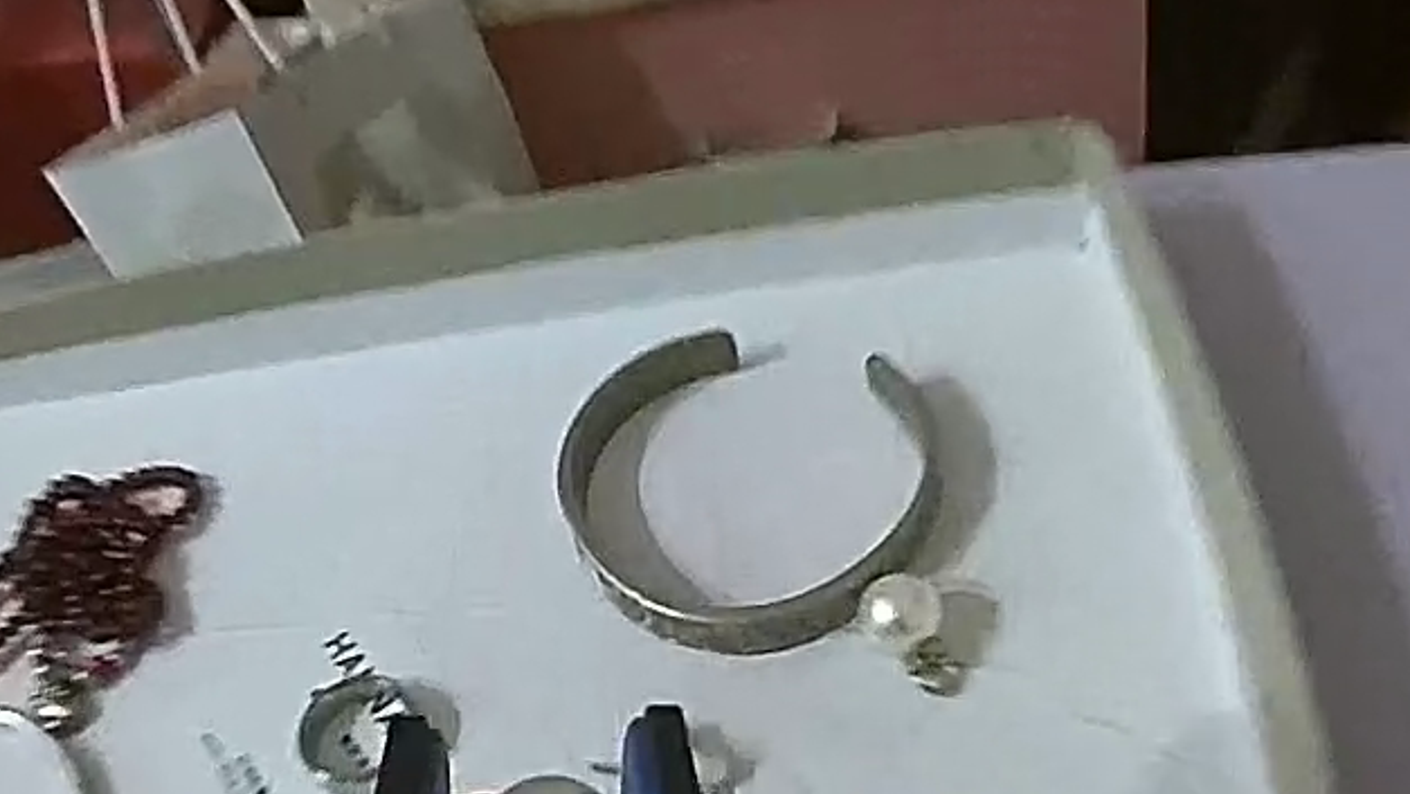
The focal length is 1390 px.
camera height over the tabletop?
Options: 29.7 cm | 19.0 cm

19.0 cm

